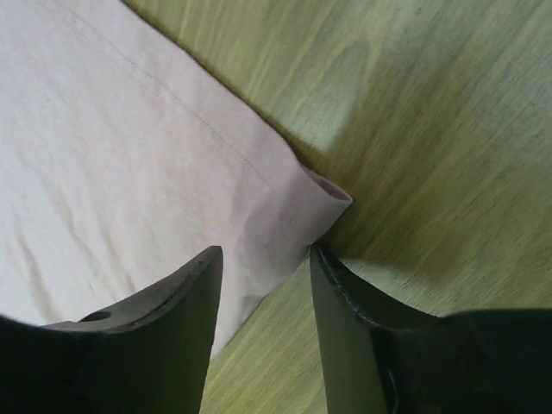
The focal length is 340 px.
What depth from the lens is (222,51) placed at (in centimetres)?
13.5

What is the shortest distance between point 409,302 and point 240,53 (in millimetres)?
123

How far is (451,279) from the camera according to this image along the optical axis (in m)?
0.13

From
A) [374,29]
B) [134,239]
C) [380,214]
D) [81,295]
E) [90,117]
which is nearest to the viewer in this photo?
[374,29]

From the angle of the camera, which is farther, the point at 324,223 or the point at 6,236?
the point at 6,236

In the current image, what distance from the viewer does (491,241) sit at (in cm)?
12.1

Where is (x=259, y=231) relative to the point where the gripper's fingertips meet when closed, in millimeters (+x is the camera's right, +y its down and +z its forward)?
(-4, -9, 12)

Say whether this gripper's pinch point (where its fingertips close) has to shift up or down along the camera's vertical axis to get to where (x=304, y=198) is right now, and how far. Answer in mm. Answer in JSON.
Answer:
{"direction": "up", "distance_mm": 24}

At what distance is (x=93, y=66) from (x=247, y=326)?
15.8cm

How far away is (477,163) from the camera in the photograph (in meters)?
0.11

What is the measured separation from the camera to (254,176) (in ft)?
0.49

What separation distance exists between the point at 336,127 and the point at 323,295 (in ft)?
0.20

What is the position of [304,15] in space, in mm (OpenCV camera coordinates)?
(9, -67, 118)

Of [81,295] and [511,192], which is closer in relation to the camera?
[511,192]

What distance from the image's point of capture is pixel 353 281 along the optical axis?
3.88 inches

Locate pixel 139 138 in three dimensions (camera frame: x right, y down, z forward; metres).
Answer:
(-0.070, -0.036, 0.172)

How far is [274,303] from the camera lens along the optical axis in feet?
0.58

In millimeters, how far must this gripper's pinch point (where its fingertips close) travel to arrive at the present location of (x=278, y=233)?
11

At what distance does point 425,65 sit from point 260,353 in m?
0.17

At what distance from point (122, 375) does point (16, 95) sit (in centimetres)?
21.4

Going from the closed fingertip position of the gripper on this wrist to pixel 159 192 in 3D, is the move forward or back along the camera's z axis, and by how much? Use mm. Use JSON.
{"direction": "forward", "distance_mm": 32}

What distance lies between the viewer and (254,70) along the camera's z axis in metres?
0.13

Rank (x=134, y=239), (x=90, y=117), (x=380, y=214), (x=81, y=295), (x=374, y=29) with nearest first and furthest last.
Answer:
(x=374, y=29)
(x=380, y=214)
(x=90, y=117)
(x=134, y=239)
(x=81, y=295)

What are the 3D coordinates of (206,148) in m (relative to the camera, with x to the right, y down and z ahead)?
(-0.033, -0.028, 0.157)

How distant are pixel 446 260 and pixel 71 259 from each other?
0.24m

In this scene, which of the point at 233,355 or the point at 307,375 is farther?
the point at 233,355

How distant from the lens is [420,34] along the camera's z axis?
10.6 cm
